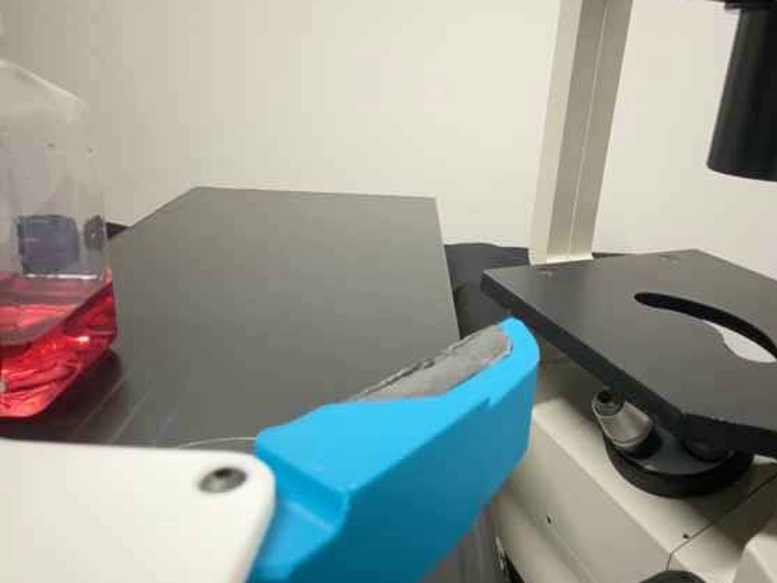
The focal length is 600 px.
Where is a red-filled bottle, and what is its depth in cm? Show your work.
Position in the image: (57, 299)
Opposite edges: (58, 88), (58, 395)
Size in pixels = 395 − 88 = 307 px
True size ≈ 12.5 cm
Depth = focal length × true size / size in pixels = 600 × 12.5 / 307 = 24.4 cm
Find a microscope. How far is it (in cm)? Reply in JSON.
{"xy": [699, 463], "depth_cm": 30.4}
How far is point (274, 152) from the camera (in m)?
0.98
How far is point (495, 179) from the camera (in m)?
1.02
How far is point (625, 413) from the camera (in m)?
0.30
